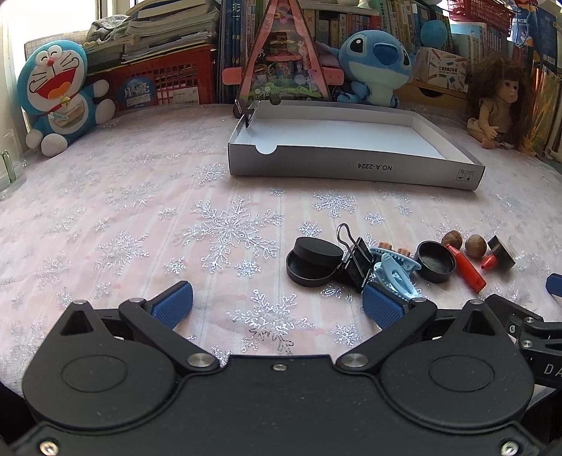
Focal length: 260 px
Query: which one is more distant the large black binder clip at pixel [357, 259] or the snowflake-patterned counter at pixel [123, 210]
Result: snowflake-patterned counter
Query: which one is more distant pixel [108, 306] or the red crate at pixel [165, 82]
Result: red crate at pixel [165, 82]
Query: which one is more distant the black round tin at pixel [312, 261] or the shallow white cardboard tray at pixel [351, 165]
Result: shallow white cardboard tray
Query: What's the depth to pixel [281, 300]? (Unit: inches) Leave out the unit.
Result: 6.0
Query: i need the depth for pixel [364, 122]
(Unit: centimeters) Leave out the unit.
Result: 43.1
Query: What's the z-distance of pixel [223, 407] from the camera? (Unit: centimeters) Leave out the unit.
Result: 4.4
